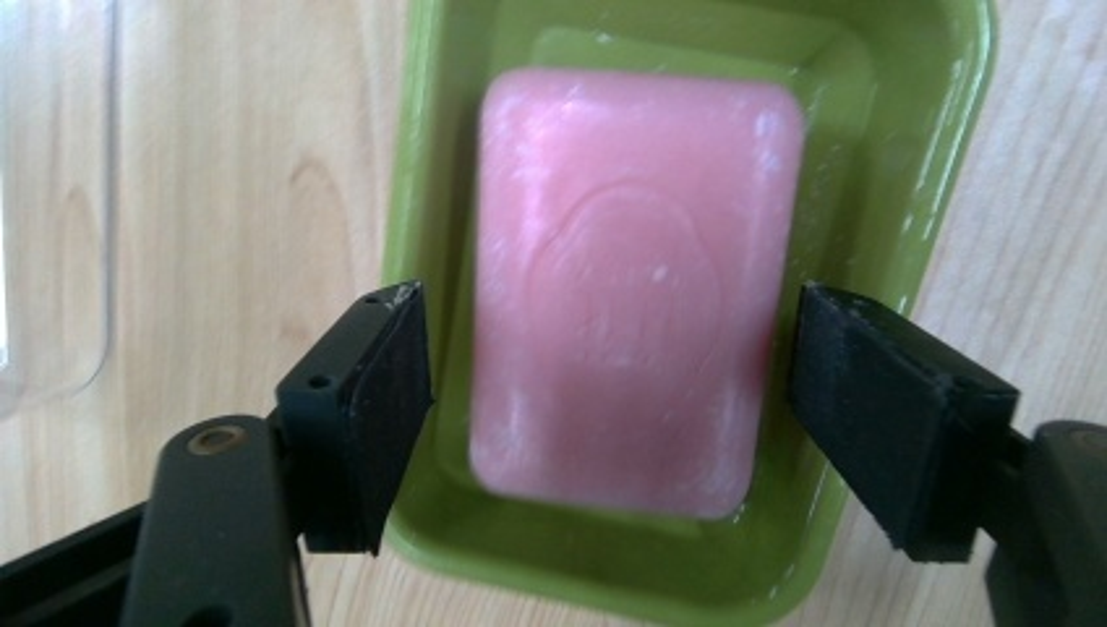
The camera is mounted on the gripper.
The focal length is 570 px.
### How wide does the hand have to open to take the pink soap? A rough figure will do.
2 inches

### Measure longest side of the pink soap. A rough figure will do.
3 inches

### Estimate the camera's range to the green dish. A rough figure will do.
3 inches

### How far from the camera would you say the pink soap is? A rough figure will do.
4 inches

